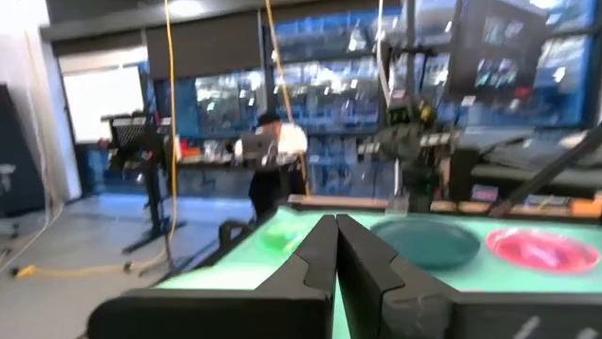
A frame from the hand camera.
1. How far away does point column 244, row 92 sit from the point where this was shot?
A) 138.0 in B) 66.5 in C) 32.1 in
A
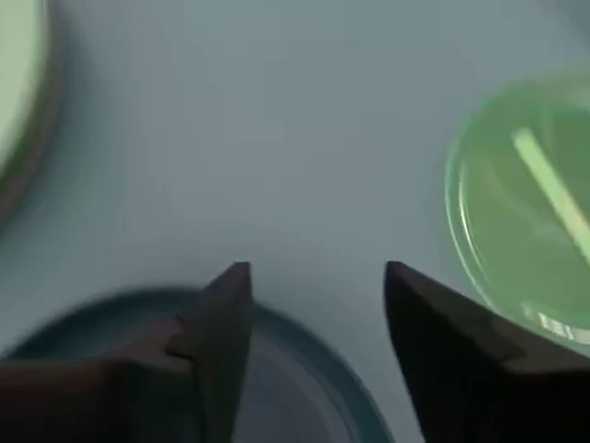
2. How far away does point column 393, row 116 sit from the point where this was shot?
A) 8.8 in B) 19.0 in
A
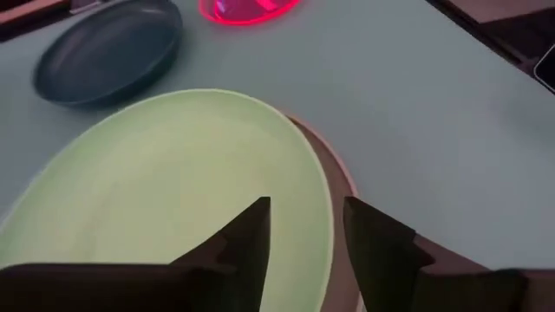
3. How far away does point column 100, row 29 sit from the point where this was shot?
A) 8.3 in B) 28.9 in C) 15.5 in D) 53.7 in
C
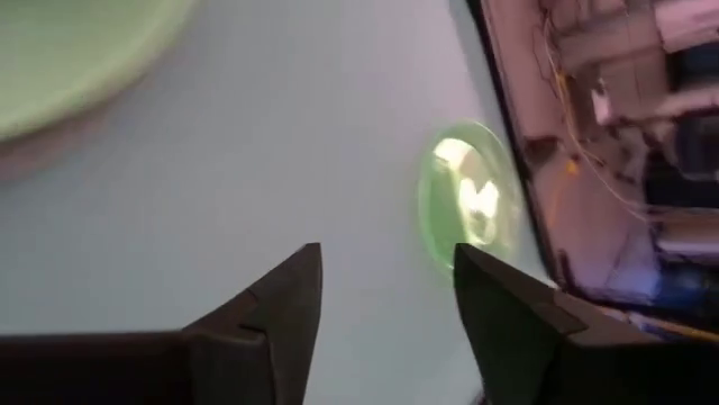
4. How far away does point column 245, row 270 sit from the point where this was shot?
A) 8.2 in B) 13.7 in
A
